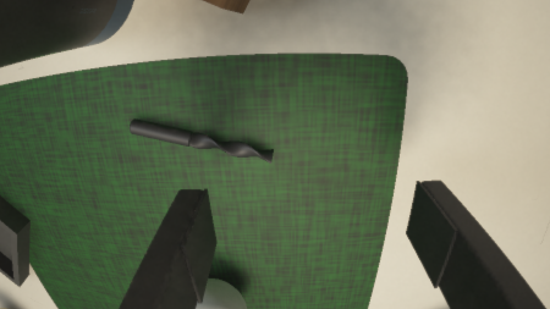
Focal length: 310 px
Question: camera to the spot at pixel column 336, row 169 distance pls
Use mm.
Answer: 142 mm

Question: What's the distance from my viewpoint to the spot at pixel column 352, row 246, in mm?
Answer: 161 mm

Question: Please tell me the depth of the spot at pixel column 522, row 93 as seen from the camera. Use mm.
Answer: 122 mm

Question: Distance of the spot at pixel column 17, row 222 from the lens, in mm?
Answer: 157 mm

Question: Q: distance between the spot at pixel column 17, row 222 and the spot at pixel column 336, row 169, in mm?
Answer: 213 mm

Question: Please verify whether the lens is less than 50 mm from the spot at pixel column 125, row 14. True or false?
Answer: false

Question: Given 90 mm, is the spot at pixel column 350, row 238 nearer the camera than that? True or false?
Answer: false

